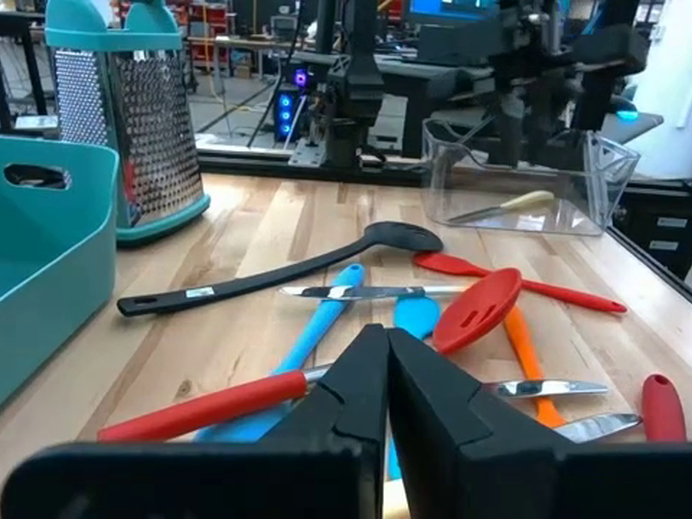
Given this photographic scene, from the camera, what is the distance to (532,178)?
623 mm

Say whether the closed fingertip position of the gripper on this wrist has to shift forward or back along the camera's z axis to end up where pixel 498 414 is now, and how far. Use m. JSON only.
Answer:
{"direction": "back", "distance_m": 0.044}

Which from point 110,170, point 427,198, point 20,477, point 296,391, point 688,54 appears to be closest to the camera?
point 20,477

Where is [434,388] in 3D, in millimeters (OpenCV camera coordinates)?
(14, 20, 74)

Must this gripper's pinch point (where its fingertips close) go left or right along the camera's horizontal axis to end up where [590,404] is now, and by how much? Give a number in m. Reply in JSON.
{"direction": "right", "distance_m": 0.161}

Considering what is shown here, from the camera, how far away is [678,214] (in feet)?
2.45

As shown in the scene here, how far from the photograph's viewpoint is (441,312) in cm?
41.9

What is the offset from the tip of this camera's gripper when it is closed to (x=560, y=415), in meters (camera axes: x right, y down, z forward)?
(0.130, 0.082, 0.192)

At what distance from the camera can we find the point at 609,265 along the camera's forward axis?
525 mm

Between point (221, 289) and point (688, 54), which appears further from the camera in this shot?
point (688, 54)

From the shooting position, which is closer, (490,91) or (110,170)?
(110,170)

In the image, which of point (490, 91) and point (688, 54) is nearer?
point (490, 91)

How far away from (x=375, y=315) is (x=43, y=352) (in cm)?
24.9

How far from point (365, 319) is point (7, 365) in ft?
0.83

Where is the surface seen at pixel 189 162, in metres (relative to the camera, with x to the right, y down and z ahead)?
(-0.180, -0.112, 0.535)

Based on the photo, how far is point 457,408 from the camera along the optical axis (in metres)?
0.07

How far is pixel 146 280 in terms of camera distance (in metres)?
0.43

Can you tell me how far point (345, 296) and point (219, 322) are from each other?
108 mm

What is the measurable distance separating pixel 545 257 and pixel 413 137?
627mm

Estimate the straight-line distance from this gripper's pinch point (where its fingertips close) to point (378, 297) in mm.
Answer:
308

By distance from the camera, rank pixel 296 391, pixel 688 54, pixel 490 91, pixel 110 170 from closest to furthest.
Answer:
pixel 296 391 → pixel 110 170 → pixel 490 91 → pixel 688 54

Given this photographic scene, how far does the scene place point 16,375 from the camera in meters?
0.29

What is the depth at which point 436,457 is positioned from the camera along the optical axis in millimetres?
68

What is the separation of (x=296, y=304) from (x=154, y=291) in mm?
128

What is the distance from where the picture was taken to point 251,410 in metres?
0.27

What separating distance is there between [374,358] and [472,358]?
29.5 cm

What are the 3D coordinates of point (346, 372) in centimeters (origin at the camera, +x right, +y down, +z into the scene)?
(0.0, 1.9, 8.0)
